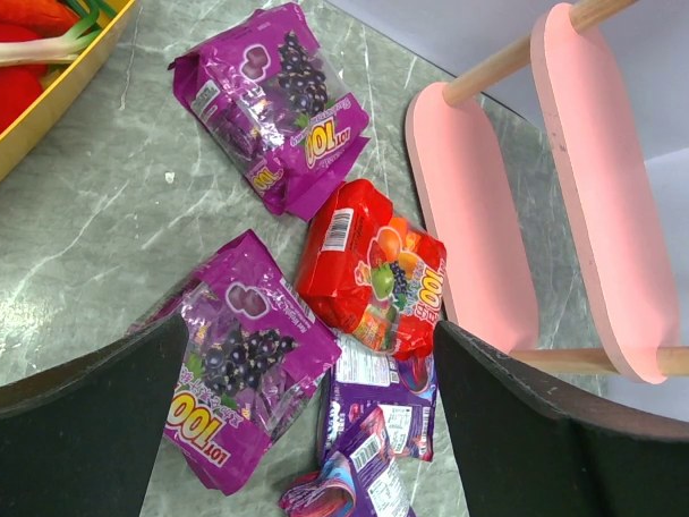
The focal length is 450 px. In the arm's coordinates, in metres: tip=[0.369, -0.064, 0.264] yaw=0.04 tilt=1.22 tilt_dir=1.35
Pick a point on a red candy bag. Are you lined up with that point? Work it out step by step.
Red candy bag: at (369, 277)
Where the gripper would land, going straight down: (135, 361)
Gap right in the picture ≈ 0.185 m
Gap up in the picture ≈ 0.084 m
Picture right, in the arm's axes = (cos(yaw), sin(yaw)) = (cos(0.04), sin(0.04)) = (0.999, 0.040)
Picture up, in the arm's axes = (-sin(yaw), cos(yaw)) = (-0.040, 0.999)
Move = gap right × picture right + gap up × picture up = 0.185 × (0.999, 0.040) + 0.084 × (-0.040, 0.999) = (0.181, 0.091) m
Target = tip + move = (0.369, -0.064) + (0.181, 0.091) = (0.550, 0.027) m
Length of the move = √(0.181² + 0.091²) = 0.203 m
Lined up (within 0.02 m)? 0.203 ≥ 0.02, so no
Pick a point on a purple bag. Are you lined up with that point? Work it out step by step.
Purple bag: at (260, 85)
Where the gripper would land, going straight down: (135, 361)
Gap right in the picture ≈ 0.055 m
Gap up in the picture ≈ 0.226 m
Picture right, in the arm's axes = (cos(yaw), sin(yaw)) = (cos(0.04), sin(0.04)) = (0.999, 0.040)
Picture up, in the arm's axes = (-sin(yaw), cos(yaw)) = (-0.040, 0.999)
Move = gap right × picture right + gap up × picture up = 0.055 × (0.999, 0.040) + 0.226 × (-0.040, 0.999) = (0.046, 0.228) m
Target = tip + move = (0.369, -0.064) + (0.046, 0.228) = (0.415, 0.164) m
Length of the move = √(0.046² + 0.228²) = 0.233 m
Lined up (within 0.02 m)? 0.233 ≥ 0.02, so no
